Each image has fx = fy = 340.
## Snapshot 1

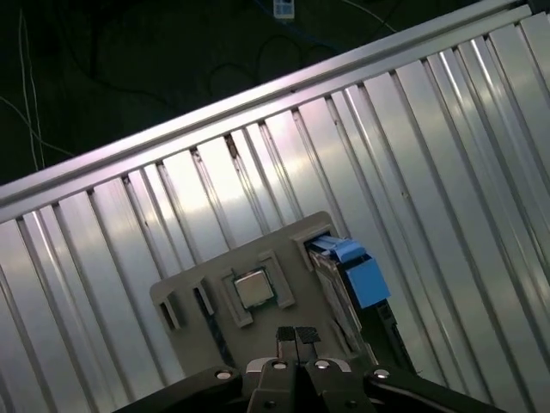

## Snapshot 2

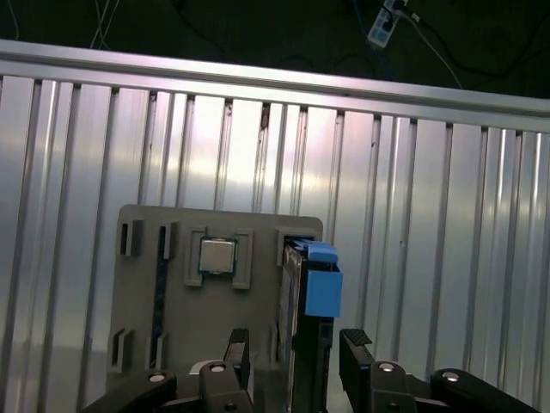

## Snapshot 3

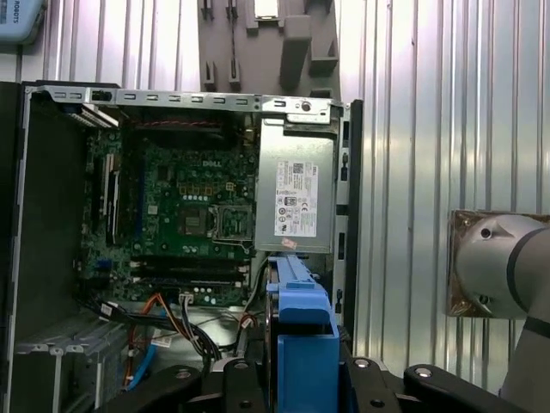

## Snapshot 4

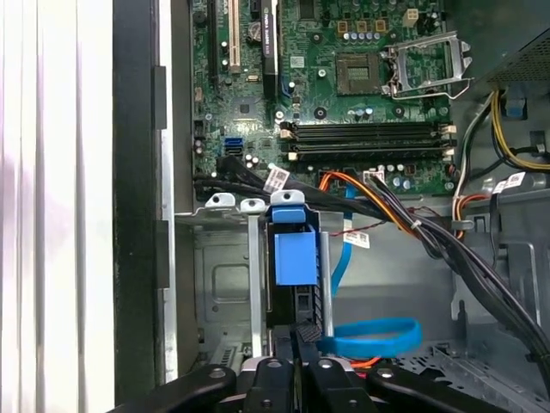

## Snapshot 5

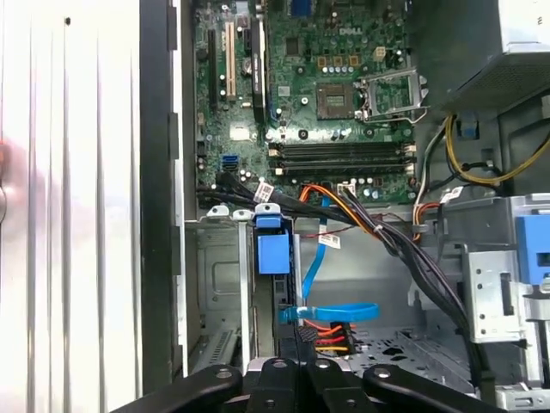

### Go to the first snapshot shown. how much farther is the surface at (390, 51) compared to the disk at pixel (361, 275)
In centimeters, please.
about 17.0 centimeters

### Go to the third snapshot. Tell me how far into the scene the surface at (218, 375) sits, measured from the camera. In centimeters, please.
about 11.4 centimeters

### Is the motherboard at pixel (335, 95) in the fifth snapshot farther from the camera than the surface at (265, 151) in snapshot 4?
yep

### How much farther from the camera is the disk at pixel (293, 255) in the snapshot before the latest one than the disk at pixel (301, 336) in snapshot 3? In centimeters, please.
5.3 centimeters

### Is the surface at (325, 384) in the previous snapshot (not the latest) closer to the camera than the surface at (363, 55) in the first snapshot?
yep

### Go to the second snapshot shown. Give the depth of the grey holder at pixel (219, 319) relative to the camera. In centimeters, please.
about 34.4 centimeters

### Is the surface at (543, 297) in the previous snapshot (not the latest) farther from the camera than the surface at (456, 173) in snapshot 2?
nope

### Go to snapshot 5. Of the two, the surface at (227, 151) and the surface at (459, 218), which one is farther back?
the surface at (227, 151)

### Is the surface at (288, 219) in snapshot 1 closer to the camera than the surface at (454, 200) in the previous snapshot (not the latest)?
nope

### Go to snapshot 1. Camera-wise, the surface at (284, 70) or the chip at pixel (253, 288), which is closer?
the chip at pixel (253, 288)

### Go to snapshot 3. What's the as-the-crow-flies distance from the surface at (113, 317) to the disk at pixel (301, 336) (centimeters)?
about 37.8 centimeters

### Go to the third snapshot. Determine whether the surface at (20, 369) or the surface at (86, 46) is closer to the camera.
the surface at (20, 369)

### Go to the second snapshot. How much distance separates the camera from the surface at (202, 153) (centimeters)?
about 35.8 centimeters

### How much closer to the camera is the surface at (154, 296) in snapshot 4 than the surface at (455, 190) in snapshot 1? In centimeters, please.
22.7 centimeters

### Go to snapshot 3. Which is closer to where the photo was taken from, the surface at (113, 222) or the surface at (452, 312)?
the surface at (113, 222)

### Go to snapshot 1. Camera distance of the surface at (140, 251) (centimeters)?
about 36.6 centimeters

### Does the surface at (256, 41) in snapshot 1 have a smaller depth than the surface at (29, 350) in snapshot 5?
nope

